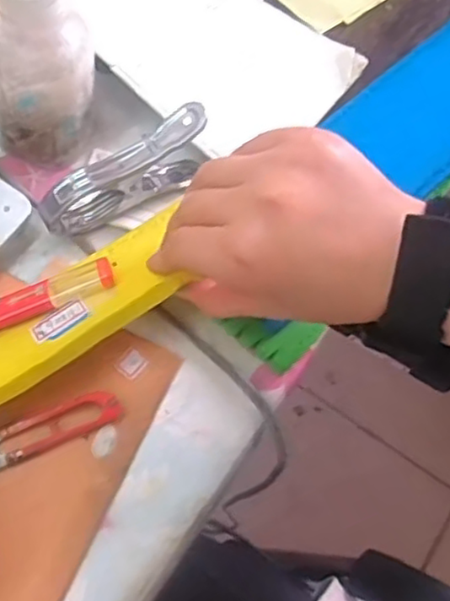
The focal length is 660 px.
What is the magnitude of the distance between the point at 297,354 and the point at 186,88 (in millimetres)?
200

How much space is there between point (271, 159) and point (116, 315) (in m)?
0.121

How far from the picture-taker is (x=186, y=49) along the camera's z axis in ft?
1.576

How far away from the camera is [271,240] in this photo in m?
0.298

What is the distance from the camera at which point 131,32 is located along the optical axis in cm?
46.9

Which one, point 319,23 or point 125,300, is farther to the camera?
point 319,23

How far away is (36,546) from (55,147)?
0.247 m

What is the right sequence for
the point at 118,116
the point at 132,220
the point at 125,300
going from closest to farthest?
the point at 125,300, the point at 132,220, the point at 118,116

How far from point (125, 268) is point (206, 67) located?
18.2 cm

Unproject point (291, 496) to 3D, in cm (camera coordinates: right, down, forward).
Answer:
(10.0, 31.9, 110.5)

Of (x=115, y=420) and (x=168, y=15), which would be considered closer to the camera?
(x=115, y=420)

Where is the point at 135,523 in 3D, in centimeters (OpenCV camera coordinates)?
(-5.0, 12.1, 35.7)

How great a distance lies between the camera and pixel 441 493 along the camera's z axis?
1101 millimetres

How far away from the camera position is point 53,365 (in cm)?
35.6

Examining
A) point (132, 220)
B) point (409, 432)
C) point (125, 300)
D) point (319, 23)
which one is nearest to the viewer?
point (125, 300)

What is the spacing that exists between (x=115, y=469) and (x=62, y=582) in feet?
0.212

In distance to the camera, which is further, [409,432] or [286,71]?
[409,432]

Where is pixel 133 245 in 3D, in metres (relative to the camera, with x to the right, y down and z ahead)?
(-0.056, -0.033, 0.393)

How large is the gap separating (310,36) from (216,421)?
30.1 cm

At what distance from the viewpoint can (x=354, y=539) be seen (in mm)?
1097

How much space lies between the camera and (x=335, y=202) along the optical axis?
1.000ft

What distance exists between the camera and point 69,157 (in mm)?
438

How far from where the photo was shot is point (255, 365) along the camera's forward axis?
404mm
